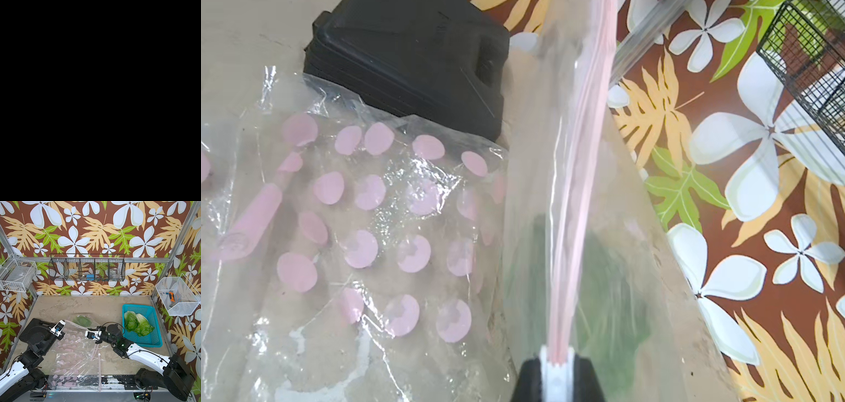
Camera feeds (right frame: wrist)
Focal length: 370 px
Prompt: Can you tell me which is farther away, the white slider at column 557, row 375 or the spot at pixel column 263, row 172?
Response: My answer is the spot at pixel column 263, row 172.

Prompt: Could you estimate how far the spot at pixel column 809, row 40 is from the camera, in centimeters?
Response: It's about 49.9 cm away.

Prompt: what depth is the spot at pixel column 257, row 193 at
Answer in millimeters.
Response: The camera is 291 mm from the spot at pixel column 257, row 193.

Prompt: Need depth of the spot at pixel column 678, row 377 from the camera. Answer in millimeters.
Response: Maybe 448 mm.

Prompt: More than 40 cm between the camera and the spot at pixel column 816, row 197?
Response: Yes.

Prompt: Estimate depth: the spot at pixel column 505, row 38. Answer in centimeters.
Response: Approximately 51.1 cm.

